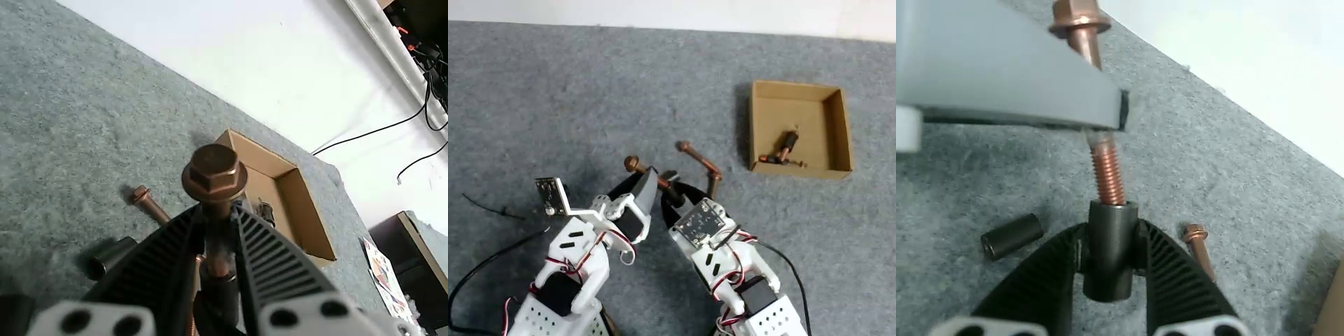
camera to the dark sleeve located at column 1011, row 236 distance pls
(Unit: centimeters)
19.4
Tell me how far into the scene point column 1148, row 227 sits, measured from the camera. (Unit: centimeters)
12.4
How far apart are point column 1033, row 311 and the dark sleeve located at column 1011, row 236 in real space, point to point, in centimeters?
12.5
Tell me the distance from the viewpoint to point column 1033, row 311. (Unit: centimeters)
7.8
